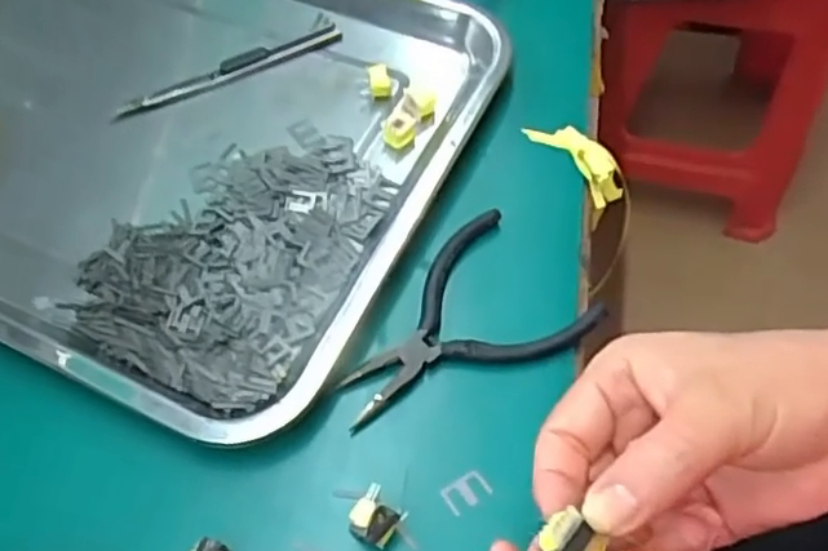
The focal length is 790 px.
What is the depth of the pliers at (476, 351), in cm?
35.5
